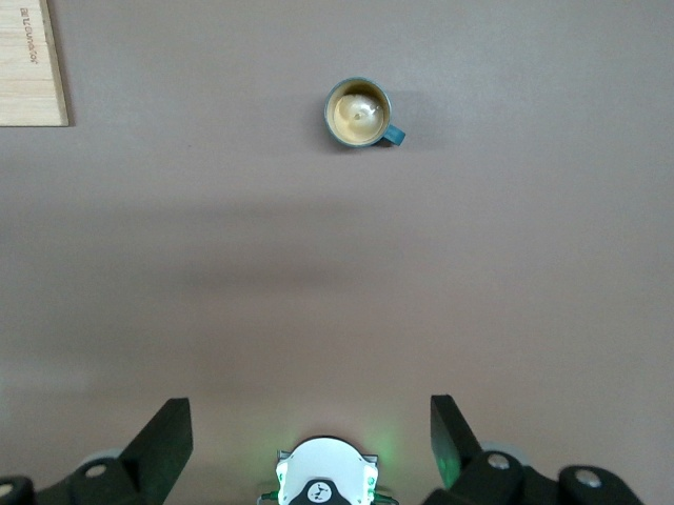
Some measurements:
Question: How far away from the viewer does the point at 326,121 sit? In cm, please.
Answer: 55.3 centimeters

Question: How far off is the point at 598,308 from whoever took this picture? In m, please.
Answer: 0.637 meters

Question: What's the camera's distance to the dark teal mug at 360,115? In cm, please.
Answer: 58.2 centimeters

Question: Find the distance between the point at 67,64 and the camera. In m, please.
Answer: 0.592 meters

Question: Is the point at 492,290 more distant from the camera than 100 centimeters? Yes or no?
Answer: no

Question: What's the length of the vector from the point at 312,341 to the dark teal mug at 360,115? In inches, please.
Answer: 14.6 inches

